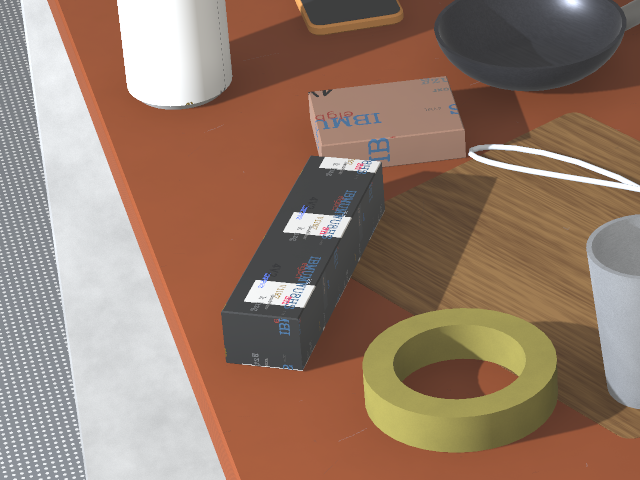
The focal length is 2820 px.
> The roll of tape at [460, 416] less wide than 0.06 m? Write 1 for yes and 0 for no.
0
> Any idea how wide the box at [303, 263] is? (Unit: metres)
0.06 m
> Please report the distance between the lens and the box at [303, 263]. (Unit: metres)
1.69 m
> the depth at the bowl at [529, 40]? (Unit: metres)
1.98 m
